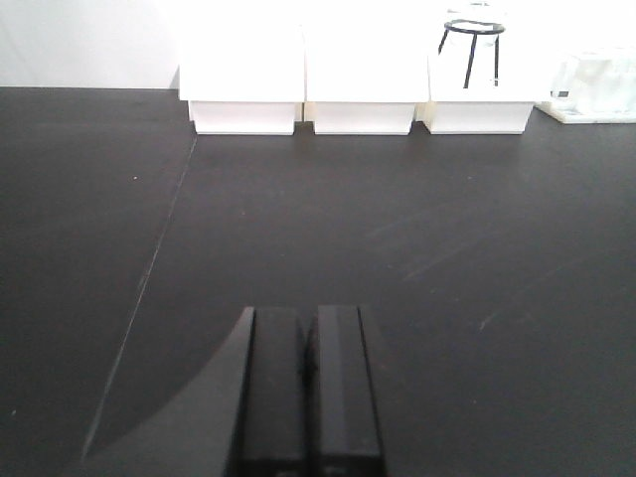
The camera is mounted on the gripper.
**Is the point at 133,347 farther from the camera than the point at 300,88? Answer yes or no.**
no

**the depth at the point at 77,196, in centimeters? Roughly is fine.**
roughly 50 cm

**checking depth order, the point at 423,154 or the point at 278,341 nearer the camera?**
the point at 278,341

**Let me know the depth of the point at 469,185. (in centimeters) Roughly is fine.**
roughly 54 cm

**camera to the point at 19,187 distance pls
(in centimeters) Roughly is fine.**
roughly 51 cm

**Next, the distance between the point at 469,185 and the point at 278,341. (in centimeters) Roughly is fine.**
roughly 48 cm

